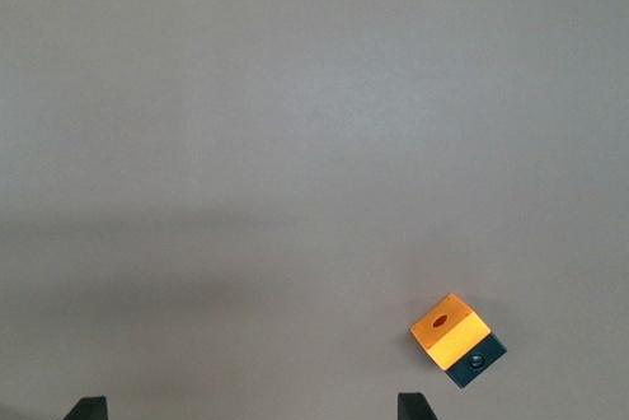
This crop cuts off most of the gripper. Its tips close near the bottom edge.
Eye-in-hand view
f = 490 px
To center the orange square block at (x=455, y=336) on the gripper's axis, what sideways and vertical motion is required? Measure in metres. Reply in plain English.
Move the gripper 0.205 meters to the right and 0.112 meters down.
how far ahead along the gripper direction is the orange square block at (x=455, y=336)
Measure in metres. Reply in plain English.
0.377 meters.
